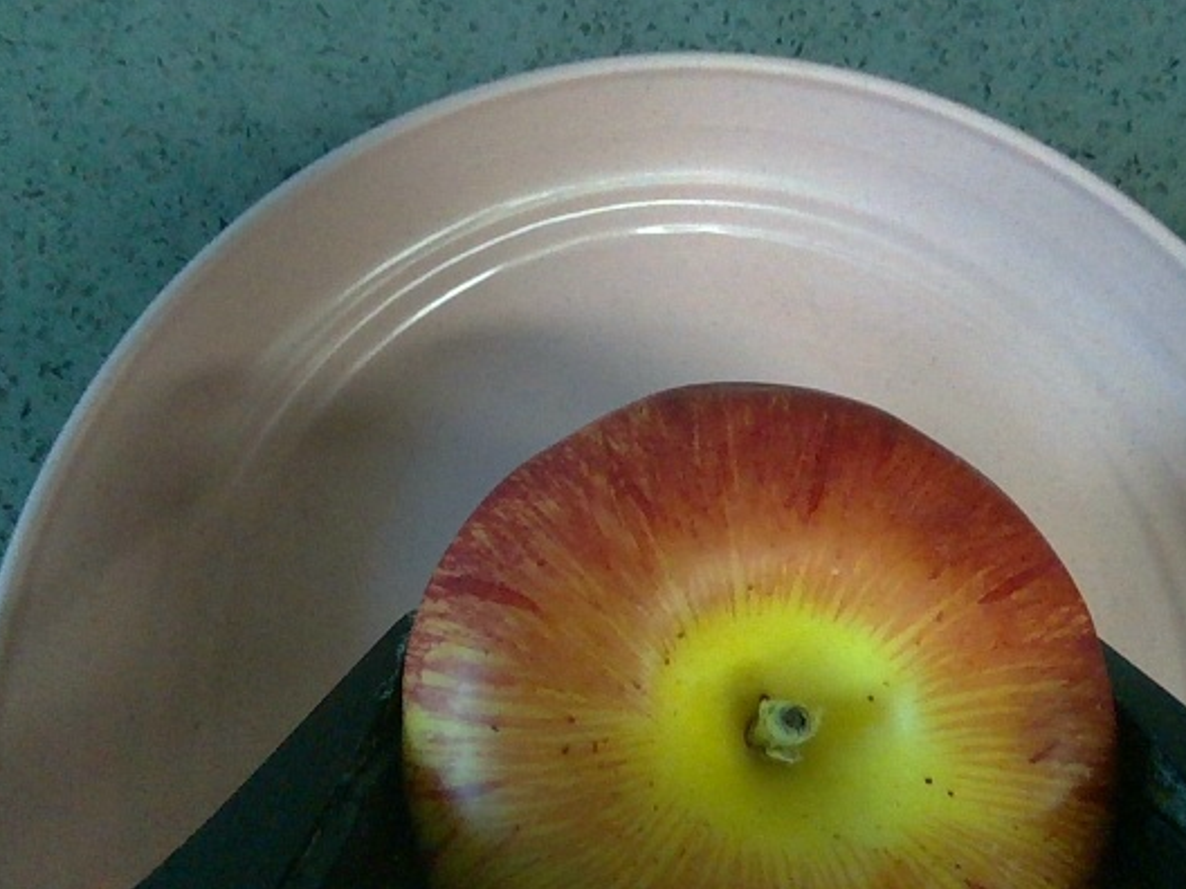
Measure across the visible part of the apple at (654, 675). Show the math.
Real size ≈ 6.0 cm
Edges: (403, 675), (1106, 675)
Apparent size = 1106 - 403 = 703 px
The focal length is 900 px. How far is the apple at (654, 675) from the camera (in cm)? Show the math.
Distance from the camera = focal length * real size / apparent size = 900 * 6.0 / 703 = 7.7 cm
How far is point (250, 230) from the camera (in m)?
0.14
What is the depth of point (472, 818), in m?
0.07
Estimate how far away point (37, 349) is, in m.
0.17
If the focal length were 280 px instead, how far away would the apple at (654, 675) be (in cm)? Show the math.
Distance from the camera = focal length * real size / apparent size = 280 * 6.0 / 703 = 2.4 cm
